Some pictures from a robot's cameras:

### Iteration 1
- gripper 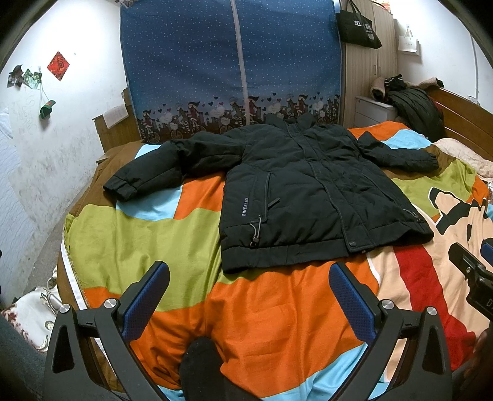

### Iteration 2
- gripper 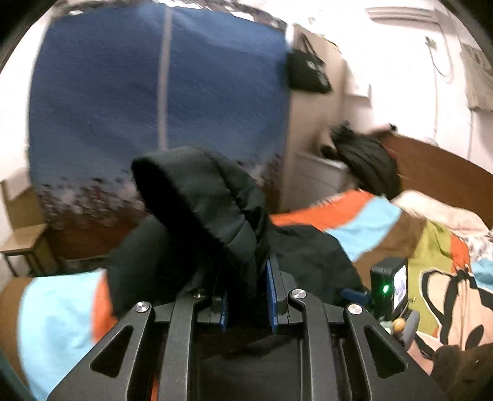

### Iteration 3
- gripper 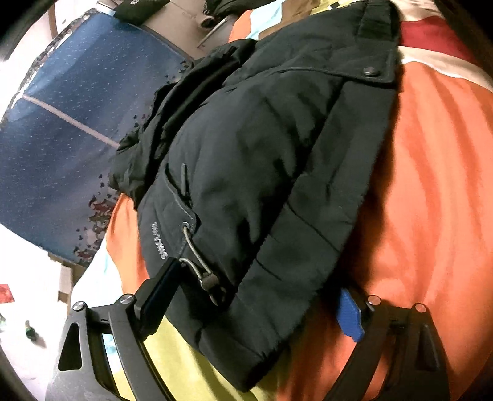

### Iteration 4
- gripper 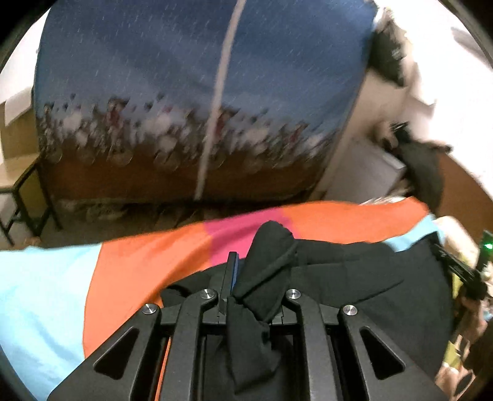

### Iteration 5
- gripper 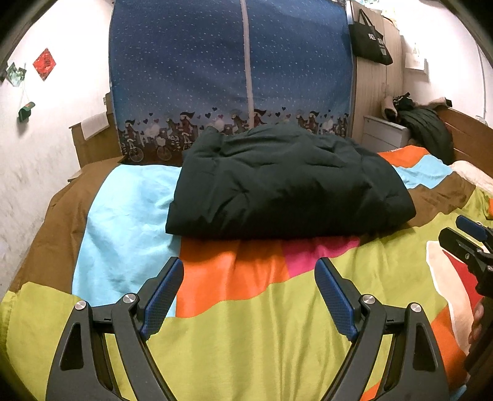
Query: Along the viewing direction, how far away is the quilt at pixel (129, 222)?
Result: I'd say 27.4 centimetres.
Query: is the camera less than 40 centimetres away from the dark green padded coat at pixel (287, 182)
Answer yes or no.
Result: Yes
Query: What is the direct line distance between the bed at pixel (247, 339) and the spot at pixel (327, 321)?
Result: It comes to 10.9 centimetres.
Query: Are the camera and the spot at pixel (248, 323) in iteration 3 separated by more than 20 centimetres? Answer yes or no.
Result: No
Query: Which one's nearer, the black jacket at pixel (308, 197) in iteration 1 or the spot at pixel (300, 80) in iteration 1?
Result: Looks like the black jacket at pixel (308, 197) in iteration 1.
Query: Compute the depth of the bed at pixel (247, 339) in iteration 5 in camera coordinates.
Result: Looks like 18.5 centimetres.
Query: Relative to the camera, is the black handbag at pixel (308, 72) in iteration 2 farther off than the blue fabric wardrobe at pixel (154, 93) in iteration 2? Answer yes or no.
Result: Yes
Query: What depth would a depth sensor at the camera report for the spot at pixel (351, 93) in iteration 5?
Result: It's about 104.0 centimetres away.
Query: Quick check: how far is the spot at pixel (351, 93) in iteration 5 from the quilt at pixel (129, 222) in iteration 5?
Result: 149.5 centimetres or so.
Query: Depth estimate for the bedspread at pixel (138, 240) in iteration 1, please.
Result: Roughly 32.7 centimetres from the viewpoint.
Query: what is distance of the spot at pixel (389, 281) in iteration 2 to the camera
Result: About 14.7 centimetres.
